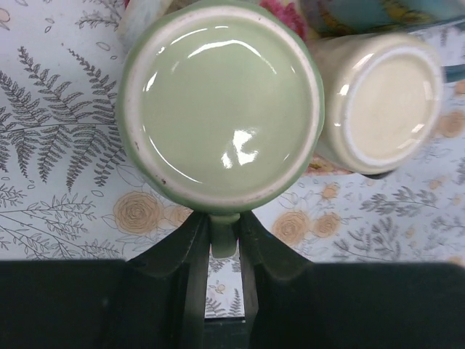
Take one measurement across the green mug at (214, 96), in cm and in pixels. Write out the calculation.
Physical span: about 7.5 cm
Edges: (173, 14), (267, 201)
Apparent span = sqrt((267 - 173)^2 + (201 - 14)^2) = 209 px
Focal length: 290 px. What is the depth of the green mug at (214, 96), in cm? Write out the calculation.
Depth = focal length * physical span / apparent span = 290 * 7.5 / 209 = 10.4 cm
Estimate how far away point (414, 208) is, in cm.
32.3
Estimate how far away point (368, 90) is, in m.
0.16
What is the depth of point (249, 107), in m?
0.10
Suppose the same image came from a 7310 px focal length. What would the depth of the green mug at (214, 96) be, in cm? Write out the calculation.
Depth = focal length * physical span / apparent span = 7310 * 7.5 / 209 = 262.3 cm
